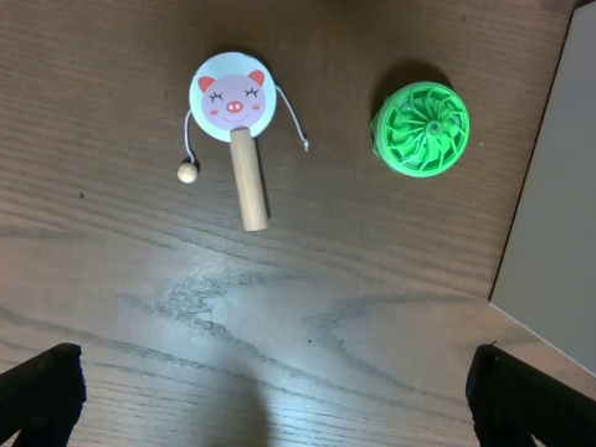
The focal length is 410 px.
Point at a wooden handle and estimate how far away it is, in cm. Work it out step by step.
Pixel: (243, 144)
Endpoints: (240, 130), (256, 230)
Size in the image = sqrt((256 - 240)^2 + (230 - 130)^2) = 101 px
True size ≈ 5.9 cm
Distance from the camera = focal length * true size / size in the image = 410 * 5.9 / 101 = 24.0 cm
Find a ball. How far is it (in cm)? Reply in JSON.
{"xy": [188, 171], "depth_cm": 23.9}
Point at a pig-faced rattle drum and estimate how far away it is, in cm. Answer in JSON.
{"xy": [232, 87], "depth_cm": 22.8}
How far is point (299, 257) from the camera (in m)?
0.258
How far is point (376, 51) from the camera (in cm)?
23.6
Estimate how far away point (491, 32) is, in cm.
23.6
